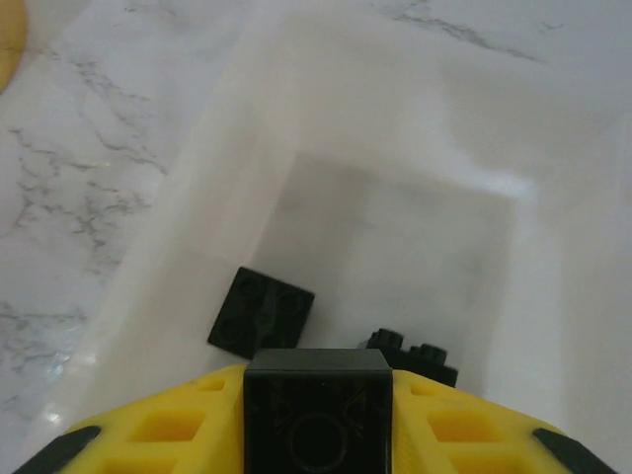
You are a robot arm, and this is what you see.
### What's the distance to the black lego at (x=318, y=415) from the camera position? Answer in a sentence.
Along the camera's viewing axis, the black lego at (x=318, y=415) is 8.2 centimeters out.

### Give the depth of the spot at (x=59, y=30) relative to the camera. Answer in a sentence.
The spot at (x=59, y=30) appears at a camera distance of 21.0 centimeters.

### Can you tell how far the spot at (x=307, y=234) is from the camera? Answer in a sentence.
The camera sees the spot at (x=307, y=234) at a depth of 17.5 centimeters.

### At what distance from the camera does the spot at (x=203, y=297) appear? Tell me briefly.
The spot at (x=203, y=297) sits 13.0 centimeters from the camera.

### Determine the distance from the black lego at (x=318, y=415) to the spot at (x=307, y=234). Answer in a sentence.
The estimated distance from the spot at (x=307, y=234) to the black lego at (x=318, y=415) is 10.1 centimeters.

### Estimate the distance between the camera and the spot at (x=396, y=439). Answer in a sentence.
Seen from the camera, the spot at (x=396, y=439) lies at a depth of 7.5 centimeters.

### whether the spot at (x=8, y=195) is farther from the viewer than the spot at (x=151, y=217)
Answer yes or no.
Yes.

